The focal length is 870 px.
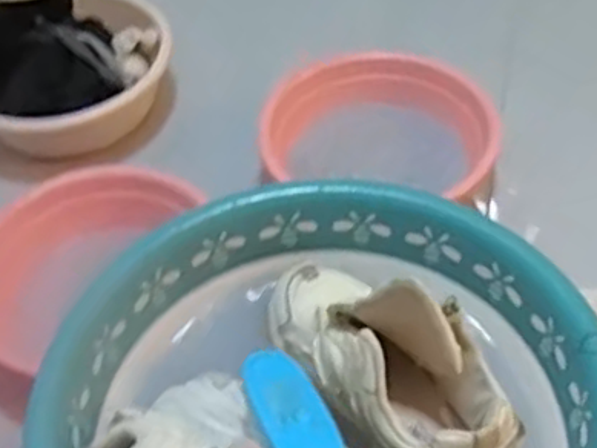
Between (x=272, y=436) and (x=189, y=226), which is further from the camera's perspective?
(x=189, y=226)

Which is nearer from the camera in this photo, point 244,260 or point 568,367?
point 568,367

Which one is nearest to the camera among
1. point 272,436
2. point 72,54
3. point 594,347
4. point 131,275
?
point 272,436

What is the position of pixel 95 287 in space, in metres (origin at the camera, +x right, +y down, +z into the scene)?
(-0.142, 0.045, 0.605)

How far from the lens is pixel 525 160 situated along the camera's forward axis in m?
2.133

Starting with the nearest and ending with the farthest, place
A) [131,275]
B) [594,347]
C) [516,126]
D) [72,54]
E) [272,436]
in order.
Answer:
[272,436] → [594,347] → [131,275] → [72,54] → [516,126]

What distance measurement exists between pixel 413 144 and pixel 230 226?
536mm

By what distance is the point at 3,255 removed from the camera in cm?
100.4

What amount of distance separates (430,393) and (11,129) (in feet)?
2.439

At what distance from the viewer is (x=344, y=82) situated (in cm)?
116.5

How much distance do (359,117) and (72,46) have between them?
0.401m

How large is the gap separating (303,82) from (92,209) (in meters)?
0.332

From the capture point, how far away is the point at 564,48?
2.049 metres

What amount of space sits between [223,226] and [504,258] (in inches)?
8.17

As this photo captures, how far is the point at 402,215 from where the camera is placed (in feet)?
2.163

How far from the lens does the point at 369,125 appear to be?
3.771ft

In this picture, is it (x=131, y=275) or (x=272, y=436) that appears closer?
(x=272, y=436)

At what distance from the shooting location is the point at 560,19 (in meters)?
2.031

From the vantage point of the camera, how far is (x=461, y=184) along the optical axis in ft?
3.466

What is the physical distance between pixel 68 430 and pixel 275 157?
0.626 metres

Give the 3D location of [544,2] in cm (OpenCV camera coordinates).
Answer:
(57.0, -51.4, 202.5)

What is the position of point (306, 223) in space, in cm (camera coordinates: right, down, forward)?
(0.6, 0.0, 67.0)

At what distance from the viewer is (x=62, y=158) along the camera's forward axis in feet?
4.053
